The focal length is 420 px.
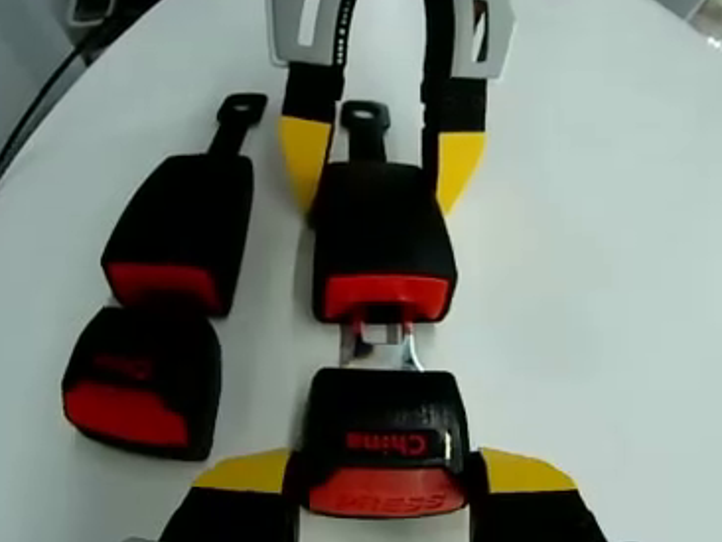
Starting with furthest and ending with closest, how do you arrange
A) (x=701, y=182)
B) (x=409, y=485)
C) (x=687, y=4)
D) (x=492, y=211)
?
(x=687, y=4), (x=701, y=182), (x=492, y=211), (x=409, y=485)

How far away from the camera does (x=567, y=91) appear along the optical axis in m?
0.31

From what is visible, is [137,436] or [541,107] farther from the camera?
[541,107]

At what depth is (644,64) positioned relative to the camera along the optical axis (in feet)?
1.35

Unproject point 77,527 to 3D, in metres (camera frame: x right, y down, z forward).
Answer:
(-0.103, 0.094, 0.104)

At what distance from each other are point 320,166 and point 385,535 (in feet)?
0.47

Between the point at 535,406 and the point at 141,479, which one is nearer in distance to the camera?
the point at 141,479

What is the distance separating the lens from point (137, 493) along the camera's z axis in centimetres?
11.7

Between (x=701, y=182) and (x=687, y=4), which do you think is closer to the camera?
(x=701, y=182)

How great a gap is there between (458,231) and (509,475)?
131 mm

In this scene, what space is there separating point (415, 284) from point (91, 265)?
148mm

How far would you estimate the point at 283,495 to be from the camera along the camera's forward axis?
0.08m

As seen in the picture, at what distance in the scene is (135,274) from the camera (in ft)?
0.45

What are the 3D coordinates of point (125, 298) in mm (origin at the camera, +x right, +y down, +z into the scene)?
(-91, 12, 144)

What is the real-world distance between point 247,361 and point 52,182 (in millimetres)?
172

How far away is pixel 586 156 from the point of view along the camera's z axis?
9.99 inches

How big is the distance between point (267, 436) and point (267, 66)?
257 mm

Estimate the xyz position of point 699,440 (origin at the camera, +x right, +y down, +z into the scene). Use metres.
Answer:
(0.161, 0.085, 0.140)

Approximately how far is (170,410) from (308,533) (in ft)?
0.20

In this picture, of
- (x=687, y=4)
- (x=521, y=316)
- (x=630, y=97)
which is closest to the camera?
(x=521, y=316)

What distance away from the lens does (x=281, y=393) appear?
14.7cm

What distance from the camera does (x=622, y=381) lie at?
0.16 metres

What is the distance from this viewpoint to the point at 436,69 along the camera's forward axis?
6.23 inches
